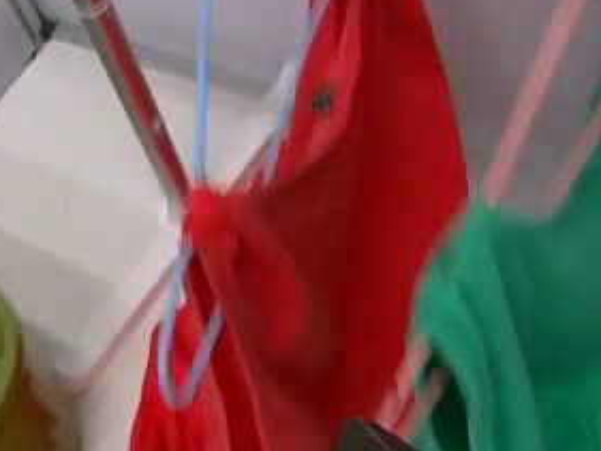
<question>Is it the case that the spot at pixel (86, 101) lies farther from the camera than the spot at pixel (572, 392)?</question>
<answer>yep</answer>
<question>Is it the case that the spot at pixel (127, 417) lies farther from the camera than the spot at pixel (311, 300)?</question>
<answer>yep</answer>
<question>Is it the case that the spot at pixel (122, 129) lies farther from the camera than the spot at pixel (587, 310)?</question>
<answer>yep</answer>
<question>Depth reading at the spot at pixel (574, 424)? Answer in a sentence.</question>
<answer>The camera's distance to the spot at pixel (574, 424) comes out to 18.5 in.</answer>
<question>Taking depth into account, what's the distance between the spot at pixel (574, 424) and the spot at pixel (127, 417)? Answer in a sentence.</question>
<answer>A string stretched from the spot at pixel (574, 424) to the spot at pixel (127, 417) would measure 13.2 in.</answer>
